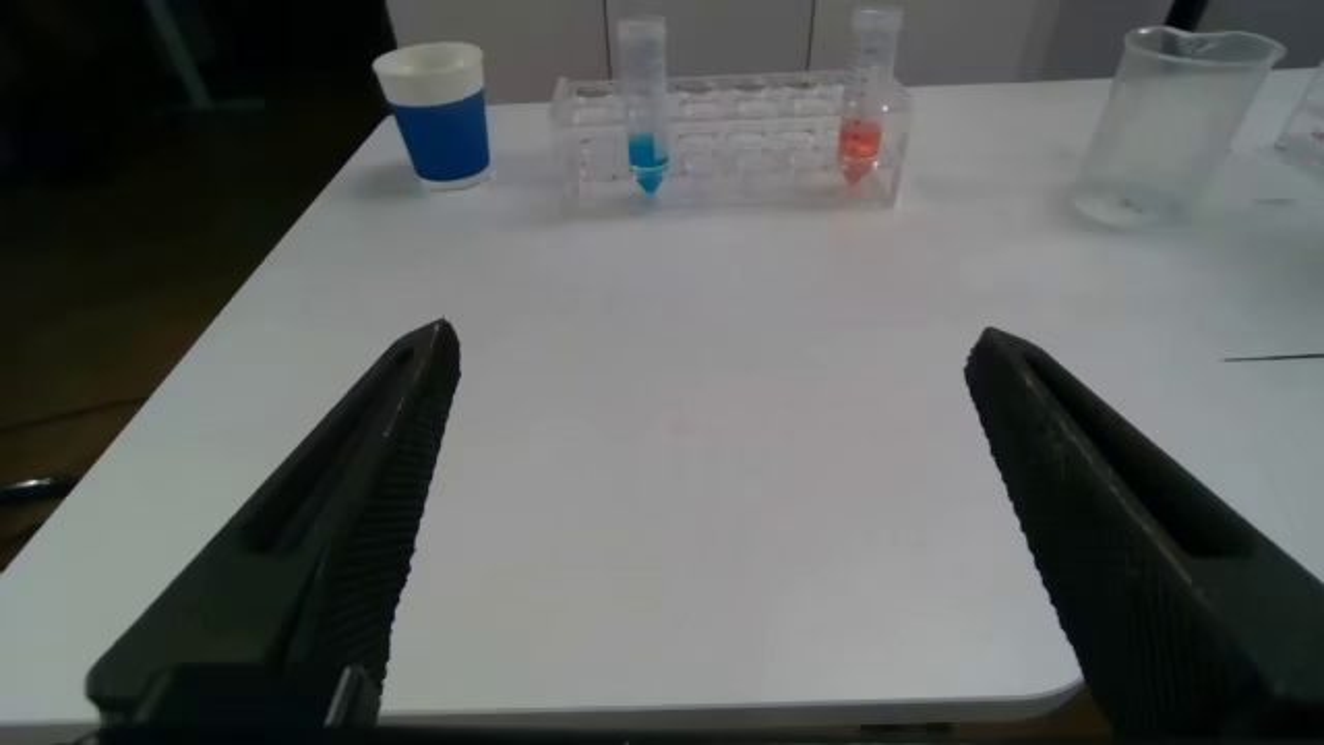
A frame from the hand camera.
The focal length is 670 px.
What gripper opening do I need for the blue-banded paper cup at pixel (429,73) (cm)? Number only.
6.3
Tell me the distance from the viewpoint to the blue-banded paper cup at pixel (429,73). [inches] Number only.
18.0
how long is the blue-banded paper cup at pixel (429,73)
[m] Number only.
0.107
